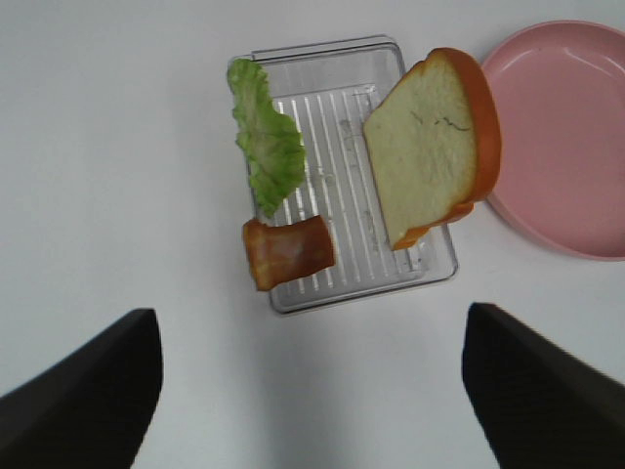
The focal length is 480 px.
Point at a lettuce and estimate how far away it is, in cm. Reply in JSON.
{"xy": [268, 137], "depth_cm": 37.9}
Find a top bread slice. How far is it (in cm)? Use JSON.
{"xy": [433, 137], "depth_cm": 30.3}
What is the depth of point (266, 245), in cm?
32.4
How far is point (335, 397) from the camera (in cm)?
35.0
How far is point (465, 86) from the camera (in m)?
0.272
